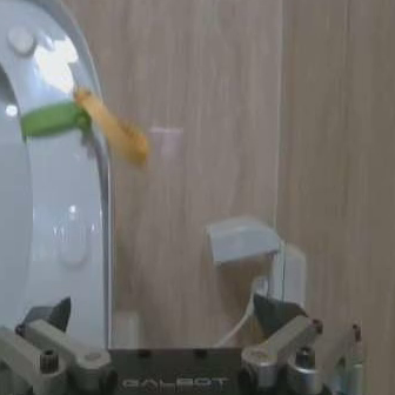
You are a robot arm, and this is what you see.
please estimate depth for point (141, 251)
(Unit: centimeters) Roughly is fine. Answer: Estimated at 70 centimeters.
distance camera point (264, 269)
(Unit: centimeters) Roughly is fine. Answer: Roughly 69 centimeters from the viewpoint.
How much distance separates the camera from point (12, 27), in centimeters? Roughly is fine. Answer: Estimated at 44 centimeters.
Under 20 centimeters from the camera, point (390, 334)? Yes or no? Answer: no
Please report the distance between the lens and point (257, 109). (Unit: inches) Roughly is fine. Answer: About 29 inches.
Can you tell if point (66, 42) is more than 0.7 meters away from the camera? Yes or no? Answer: no
